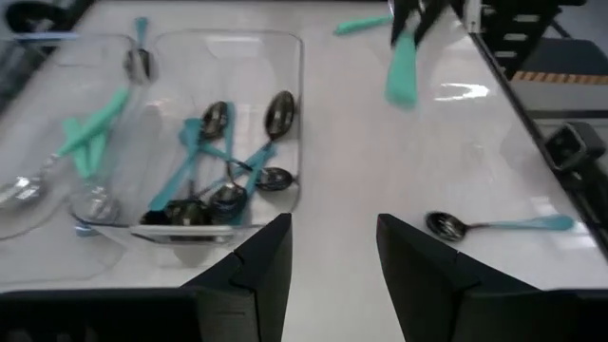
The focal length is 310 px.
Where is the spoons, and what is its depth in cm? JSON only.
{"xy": [490, 225], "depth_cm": 32.2}
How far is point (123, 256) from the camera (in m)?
0.297
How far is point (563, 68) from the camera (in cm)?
131.4
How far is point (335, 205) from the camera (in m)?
0.336
